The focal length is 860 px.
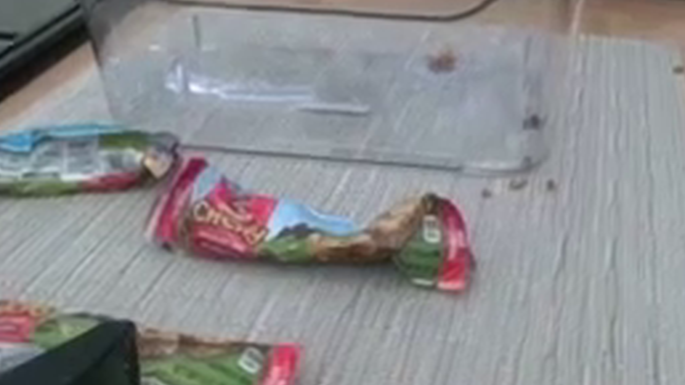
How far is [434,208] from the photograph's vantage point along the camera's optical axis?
1.154 ft

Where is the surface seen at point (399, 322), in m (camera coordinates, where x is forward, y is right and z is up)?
(0.332, 0.022, -0.050)

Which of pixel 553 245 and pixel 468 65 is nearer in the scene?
pixel 553 245

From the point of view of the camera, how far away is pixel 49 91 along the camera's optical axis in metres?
0.519

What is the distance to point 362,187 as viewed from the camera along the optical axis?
1.386 feet

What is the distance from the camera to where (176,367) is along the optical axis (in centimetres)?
28.2

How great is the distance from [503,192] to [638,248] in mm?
71

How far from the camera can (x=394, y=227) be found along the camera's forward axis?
13.75 inches

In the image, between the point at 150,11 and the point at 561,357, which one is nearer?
the point at 561,357

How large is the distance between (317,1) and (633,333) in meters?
0.408

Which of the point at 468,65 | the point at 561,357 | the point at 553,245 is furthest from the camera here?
the point at 468,65

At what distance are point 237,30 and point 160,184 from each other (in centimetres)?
8.6

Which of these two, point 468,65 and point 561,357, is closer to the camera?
point 561,357

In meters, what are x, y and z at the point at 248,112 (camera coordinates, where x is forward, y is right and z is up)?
(0.454, -0.049, 0.042)

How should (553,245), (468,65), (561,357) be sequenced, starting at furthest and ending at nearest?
1. (468,65)
2. (553,245)
3. (561,357)

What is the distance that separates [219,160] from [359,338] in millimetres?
159

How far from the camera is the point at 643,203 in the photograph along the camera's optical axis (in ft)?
1.344

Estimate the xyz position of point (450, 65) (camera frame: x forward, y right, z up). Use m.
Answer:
(0.433, 0.054, 0.064)

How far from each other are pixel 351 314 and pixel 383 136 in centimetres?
14.0

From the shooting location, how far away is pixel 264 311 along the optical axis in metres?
0.339

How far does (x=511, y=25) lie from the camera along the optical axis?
41.5 centimetres

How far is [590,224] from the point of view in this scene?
0.393 meters

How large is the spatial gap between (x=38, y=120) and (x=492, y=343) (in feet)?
0.971
